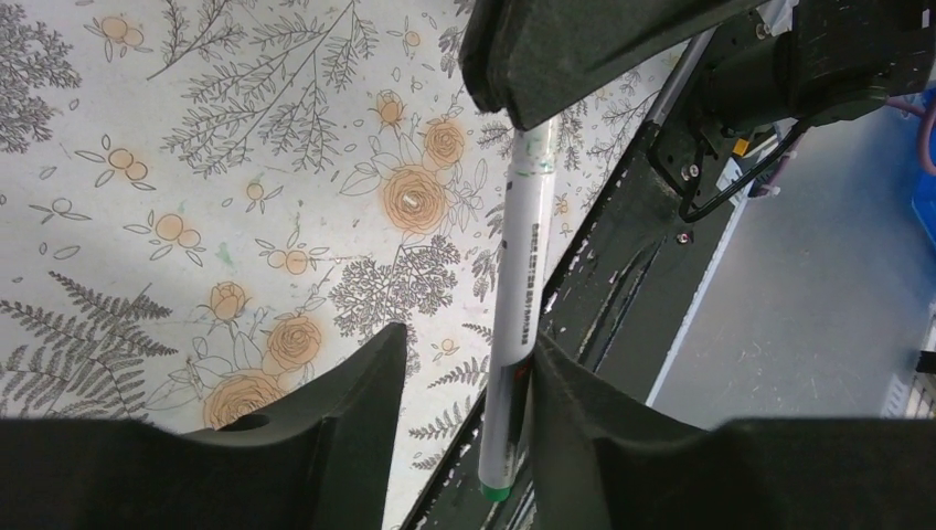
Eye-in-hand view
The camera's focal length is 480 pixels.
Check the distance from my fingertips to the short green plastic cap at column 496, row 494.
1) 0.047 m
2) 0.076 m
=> 1) 0.047 m
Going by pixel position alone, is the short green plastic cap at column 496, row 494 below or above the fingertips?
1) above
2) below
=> 2) below
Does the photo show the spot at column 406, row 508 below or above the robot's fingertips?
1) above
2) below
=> 2) below
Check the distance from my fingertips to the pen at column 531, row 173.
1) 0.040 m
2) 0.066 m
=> 2) 0.066 m
